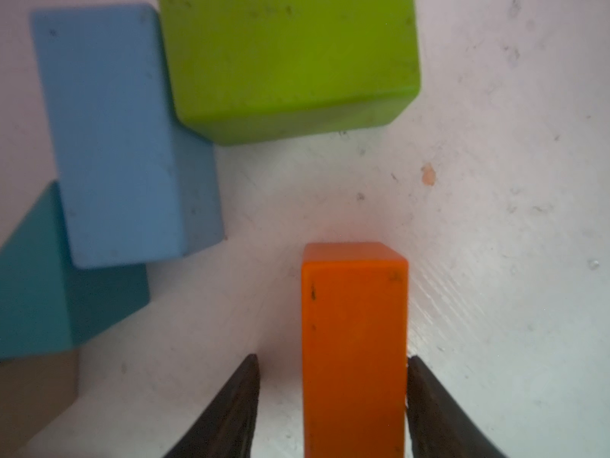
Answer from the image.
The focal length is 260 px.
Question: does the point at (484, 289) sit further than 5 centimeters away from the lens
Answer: Yep

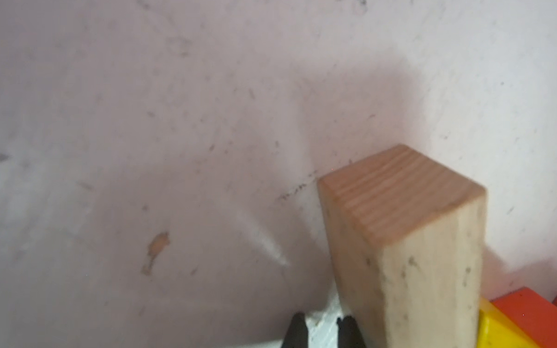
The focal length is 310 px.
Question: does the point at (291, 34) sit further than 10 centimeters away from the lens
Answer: Nope

